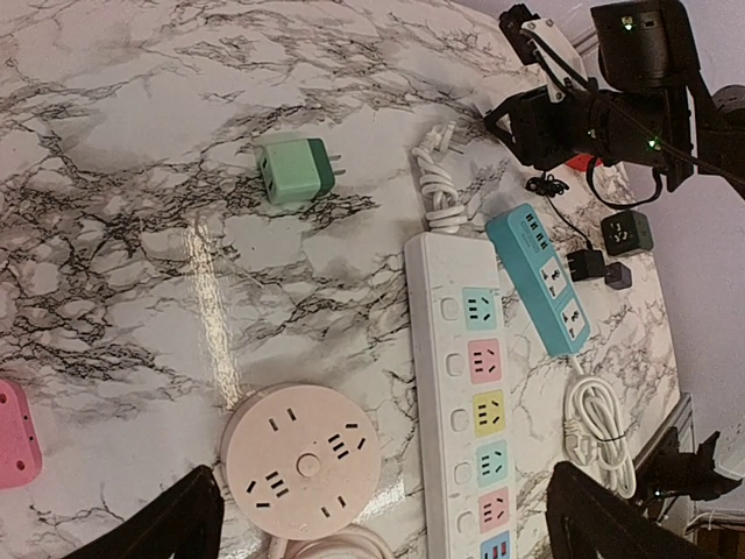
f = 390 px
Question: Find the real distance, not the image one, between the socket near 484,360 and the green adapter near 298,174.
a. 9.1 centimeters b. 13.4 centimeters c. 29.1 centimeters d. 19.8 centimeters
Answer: d. 19.8 centimeters

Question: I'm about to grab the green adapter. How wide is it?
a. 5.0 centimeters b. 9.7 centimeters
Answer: a. 5.0 centimeters

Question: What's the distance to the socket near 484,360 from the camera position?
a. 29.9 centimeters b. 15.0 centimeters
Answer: a. 29.9 centimeters

